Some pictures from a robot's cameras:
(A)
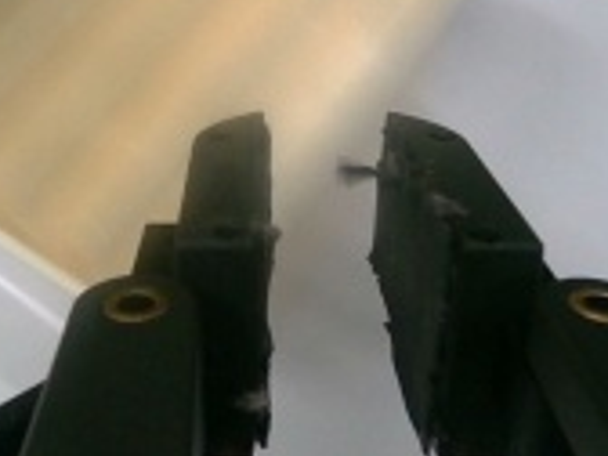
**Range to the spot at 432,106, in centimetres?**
27.7

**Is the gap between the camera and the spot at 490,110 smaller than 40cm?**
Yes.

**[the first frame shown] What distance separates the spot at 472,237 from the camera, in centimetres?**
7.7

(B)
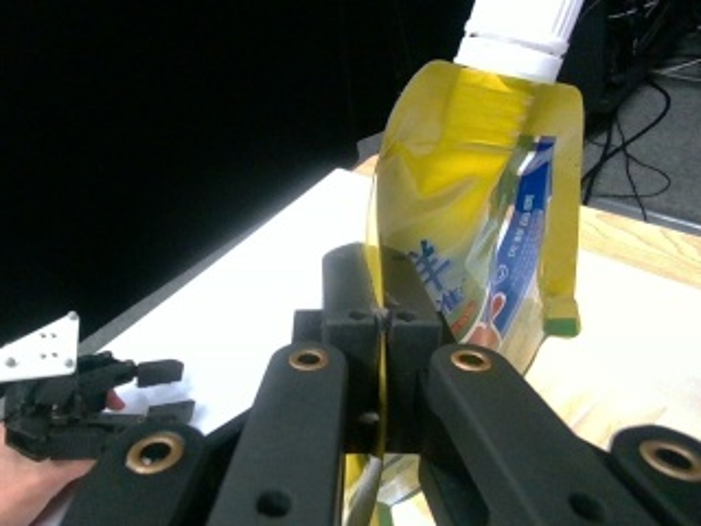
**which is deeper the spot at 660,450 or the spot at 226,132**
spot at 226,132

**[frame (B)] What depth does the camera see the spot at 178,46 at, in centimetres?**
102.5

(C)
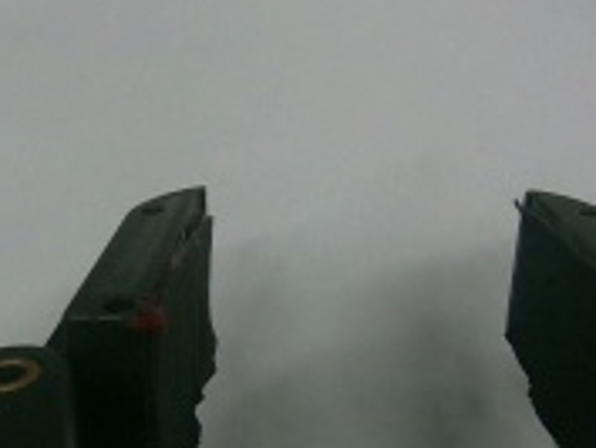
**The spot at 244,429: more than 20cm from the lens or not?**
No.

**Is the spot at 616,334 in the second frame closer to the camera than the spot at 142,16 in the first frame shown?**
No.

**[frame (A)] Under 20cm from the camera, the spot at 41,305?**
No.

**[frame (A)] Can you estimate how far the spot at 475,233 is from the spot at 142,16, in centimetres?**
21.9

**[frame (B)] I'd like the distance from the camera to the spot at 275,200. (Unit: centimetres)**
135.4

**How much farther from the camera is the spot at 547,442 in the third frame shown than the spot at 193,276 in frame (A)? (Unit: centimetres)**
3.8

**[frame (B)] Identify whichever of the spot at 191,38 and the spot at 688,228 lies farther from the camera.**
spot at 688,228

